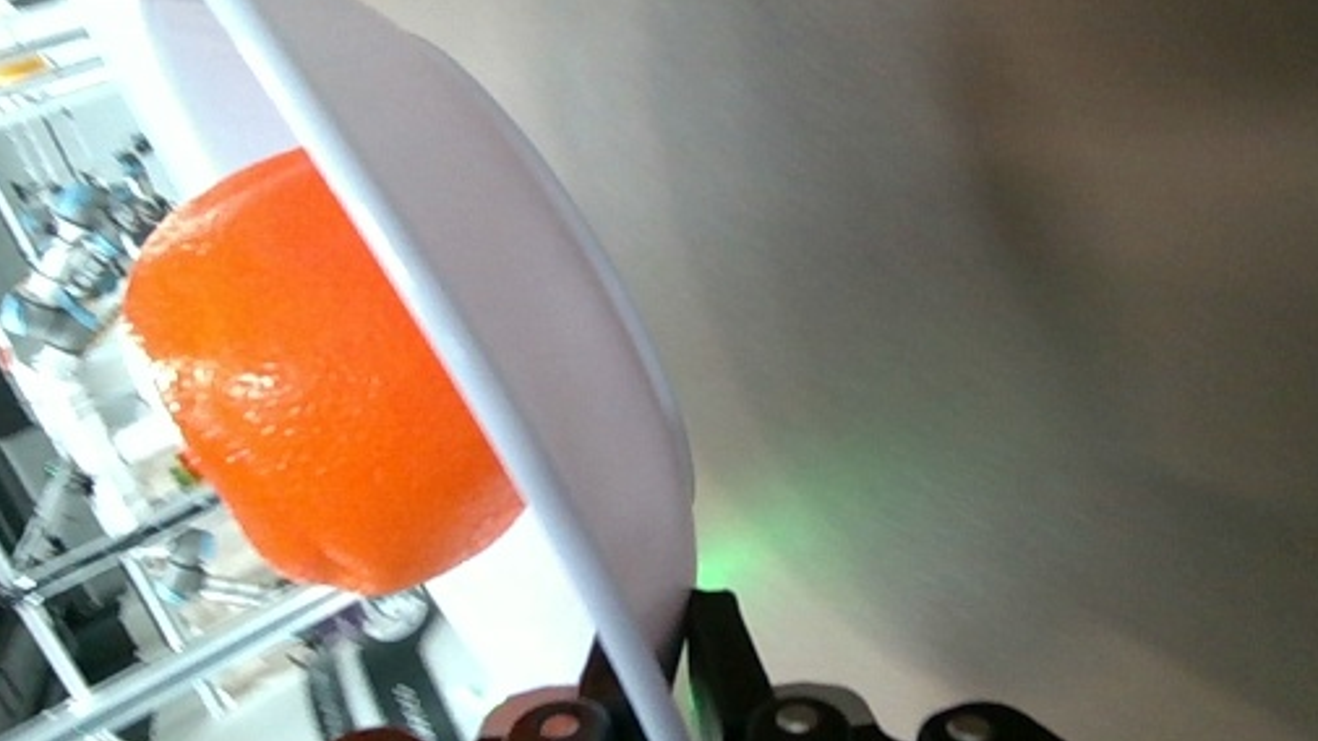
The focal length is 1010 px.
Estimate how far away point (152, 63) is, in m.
0.205
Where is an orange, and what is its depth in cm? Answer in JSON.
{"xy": [311, 397], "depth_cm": 13.2}
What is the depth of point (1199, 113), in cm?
12.0
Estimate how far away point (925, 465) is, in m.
0.211
